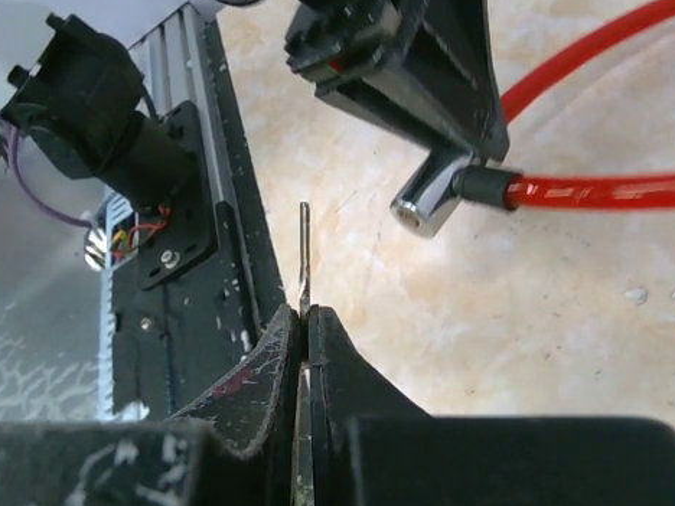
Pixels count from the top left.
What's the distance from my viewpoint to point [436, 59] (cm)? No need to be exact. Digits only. 23
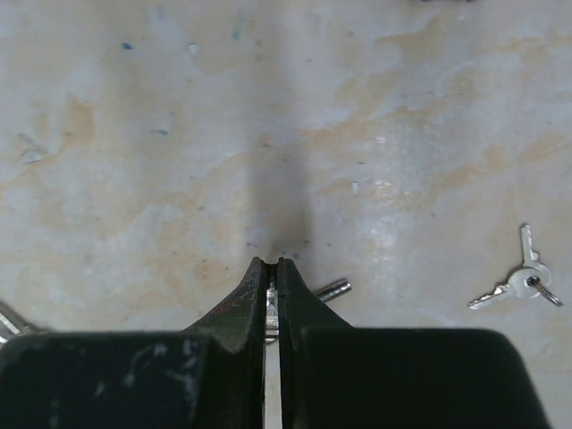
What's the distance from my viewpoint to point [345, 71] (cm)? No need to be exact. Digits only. 13
